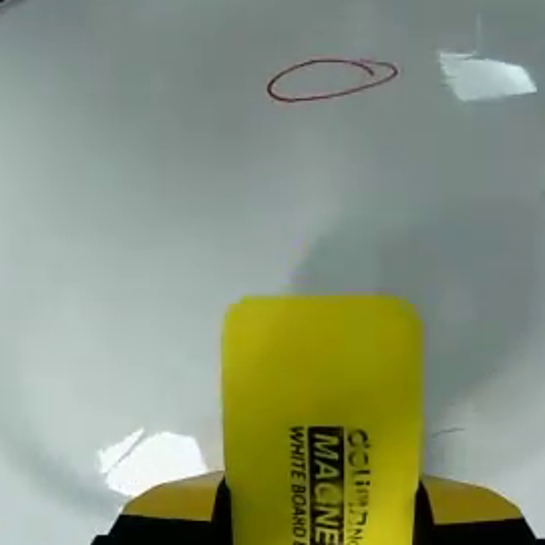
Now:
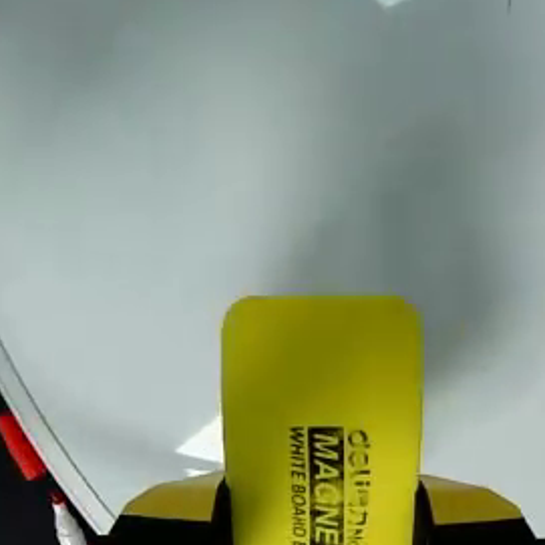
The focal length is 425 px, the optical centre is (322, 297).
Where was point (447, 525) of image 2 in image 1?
on the gripper
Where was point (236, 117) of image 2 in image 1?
[25, 493]
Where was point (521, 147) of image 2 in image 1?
out of view
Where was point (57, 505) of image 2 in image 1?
out of view
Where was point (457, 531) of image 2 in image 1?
on the gripper
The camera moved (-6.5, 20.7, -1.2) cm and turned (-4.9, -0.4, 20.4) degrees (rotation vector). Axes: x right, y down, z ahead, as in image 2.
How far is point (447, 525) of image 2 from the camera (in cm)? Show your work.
Match in image 1: it moves with the camera, so can't triangulate
Depth by eye ~ 8.2 cm
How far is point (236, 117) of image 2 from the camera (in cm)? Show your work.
Match in image 1: (25, 493)
Lens distortion: too large to triangulate
Depth by eye ~ 17.5 cm
